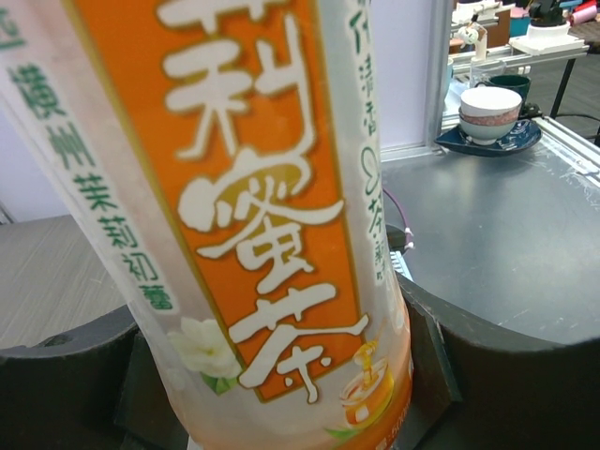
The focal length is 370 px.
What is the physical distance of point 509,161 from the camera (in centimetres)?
75.2

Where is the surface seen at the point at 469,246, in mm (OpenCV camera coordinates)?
(265, 30, 578)

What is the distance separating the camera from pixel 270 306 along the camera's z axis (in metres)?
0.067

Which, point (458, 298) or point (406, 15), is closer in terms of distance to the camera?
point (458, 298)

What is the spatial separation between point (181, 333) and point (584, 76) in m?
3.657

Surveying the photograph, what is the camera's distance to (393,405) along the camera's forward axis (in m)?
0.085

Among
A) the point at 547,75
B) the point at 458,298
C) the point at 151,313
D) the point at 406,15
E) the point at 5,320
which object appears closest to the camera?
the point at 151,313

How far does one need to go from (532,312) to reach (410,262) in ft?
0.563

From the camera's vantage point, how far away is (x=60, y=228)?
2.518 feet

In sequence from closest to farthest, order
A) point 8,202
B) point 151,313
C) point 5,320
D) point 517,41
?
point 151,313 < point 5,320 < point 8,202 < point 517,41

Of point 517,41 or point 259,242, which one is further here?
point 517,41

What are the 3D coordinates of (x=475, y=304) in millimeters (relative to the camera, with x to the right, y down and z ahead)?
(235, 103, 491)

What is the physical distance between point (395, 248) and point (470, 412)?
540 millimetres

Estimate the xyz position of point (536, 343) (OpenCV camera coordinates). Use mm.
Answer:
(44, 22, 68)

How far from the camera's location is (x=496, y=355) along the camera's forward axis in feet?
0.186

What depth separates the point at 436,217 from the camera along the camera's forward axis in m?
0.641

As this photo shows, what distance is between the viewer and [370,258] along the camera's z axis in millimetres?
70

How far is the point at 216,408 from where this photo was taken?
7.9 cm

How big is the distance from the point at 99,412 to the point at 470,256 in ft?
1.880

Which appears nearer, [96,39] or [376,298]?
[96,39]

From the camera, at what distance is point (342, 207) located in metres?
0.062
